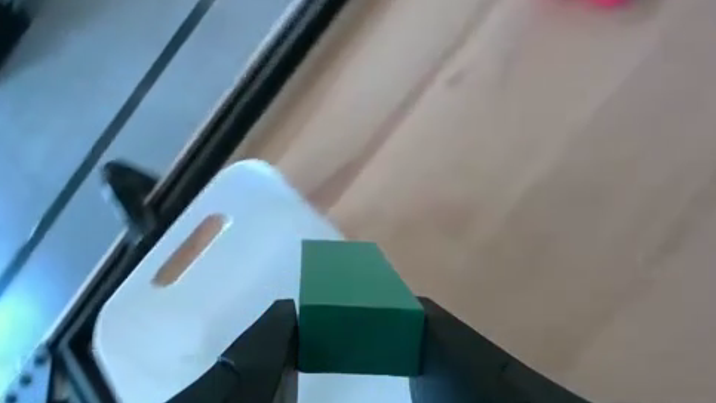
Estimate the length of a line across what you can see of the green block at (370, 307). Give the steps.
Physical size ≈ 2.4 cm
Opposite edges: (300, 305), (423, 310)
Size in pixels = √((423 - 300)² + (310 - 305)²) = 123 px
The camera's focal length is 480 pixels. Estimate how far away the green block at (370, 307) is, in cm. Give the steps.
Distance from the camera = focal length · physical size / size in pixels = 480 · 2.4 / 123 = 9.4 cm
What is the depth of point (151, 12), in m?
1.855
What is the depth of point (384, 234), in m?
0.289
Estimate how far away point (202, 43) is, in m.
1.679
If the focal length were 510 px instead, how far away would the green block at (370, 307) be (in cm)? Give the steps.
Distance from the camera = focal length · physical size / size in pixels = 510 · 2.4 / 123 = 10.0 cm
